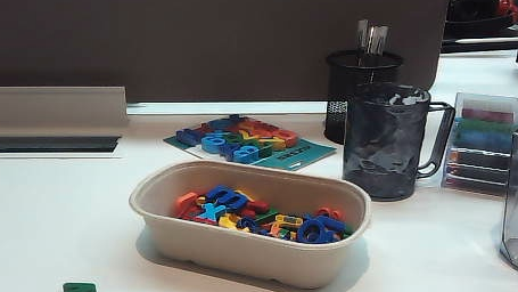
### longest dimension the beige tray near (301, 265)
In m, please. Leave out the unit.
0.173

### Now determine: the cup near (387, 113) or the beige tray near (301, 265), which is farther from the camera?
cup

